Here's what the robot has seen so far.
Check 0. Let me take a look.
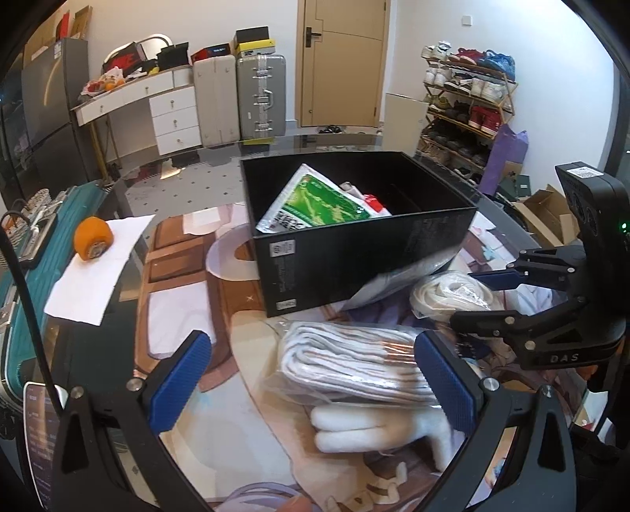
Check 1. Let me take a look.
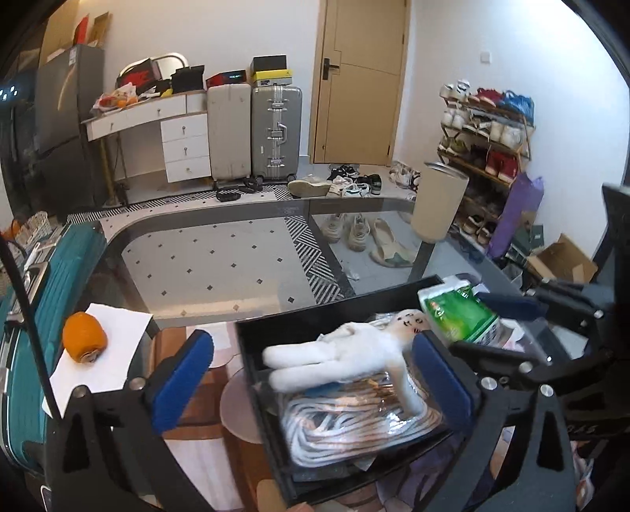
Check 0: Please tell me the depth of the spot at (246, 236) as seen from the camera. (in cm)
24 cm
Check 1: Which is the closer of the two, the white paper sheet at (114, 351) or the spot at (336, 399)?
the spot at (336, 399)
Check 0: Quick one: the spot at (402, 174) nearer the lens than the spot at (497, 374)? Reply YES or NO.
NO
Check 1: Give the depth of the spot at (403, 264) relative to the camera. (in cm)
34 cm
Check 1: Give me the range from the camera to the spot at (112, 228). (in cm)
113 cm
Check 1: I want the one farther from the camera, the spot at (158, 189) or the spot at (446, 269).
the spot at (158, 189)
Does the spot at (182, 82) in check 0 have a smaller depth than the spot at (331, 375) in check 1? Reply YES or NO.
NO
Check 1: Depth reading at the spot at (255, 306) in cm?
26 cm
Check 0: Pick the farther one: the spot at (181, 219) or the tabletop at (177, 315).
the spot at (181, 219)
